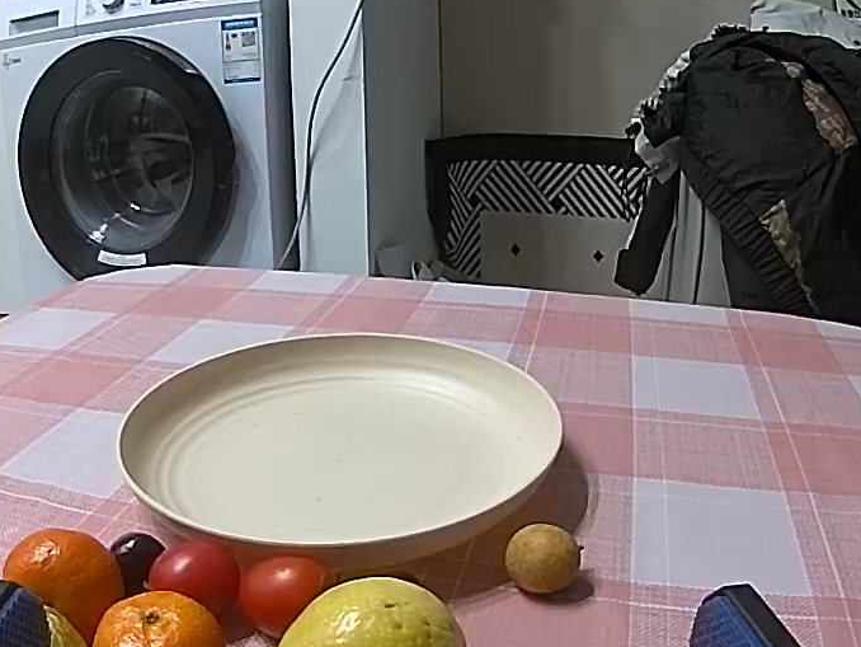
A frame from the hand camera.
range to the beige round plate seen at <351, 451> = 360 millimetres
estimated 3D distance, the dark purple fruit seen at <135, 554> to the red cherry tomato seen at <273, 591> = 58 millimetres
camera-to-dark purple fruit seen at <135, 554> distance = 264 millimetres
